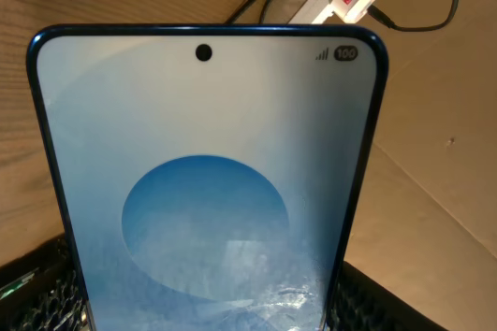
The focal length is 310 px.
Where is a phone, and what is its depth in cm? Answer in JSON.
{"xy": [208, 120], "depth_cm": 6.7}
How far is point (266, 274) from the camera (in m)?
0.083
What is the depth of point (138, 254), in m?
0.081
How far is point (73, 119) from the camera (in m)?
0.068
